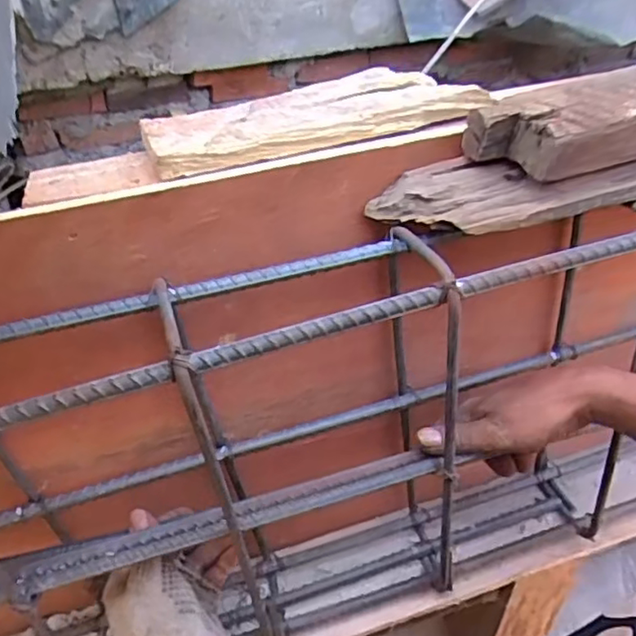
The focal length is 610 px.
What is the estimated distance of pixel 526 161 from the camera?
0.401m

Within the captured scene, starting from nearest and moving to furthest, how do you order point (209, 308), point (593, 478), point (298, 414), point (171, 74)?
point (209, 308)
point (298, 414)
point (593, 478)
point (171, 74)

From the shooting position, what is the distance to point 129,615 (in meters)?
0.420

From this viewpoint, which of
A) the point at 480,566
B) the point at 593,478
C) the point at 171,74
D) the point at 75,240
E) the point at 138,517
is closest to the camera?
the point at 75,240

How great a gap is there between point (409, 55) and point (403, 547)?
42.16 inches

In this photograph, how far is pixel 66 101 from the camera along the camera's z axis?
47.75 inches

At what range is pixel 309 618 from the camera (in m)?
0.539

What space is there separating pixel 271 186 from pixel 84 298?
14.3 cm

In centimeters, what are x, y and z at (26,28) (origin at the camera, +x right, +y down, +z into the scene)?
(-52.1, -51.9, 103.1)

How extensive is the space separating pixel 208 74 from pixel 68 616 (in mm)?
1056

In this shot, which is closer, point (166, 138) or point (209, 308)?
point (166, 138)

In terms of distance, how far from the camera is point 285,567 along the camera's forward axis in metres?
0.583

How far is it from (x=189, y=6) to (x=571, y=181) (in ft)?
3.218

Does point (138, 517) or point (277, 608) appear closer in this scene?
point (138, 517)

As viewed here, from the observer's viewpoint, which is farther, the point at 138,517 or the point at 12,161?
the point at 12,161

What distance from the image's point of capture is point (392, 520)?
2.039 ft

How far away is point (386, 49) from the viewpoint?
51.16 inches

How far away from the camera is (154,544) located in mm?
418

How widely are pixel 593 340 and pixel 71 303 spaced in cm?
45.0

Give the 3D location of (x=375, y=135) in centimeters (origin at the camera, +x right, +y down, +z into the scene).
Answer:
(3.8, -12.3, 41.1)

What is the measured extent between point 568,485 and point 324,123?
489 mm

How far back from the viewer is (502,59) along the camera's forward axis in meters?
1.405

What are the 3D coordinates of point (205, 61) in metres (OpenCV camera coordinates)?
(-0.231, -0.525, 1.212)
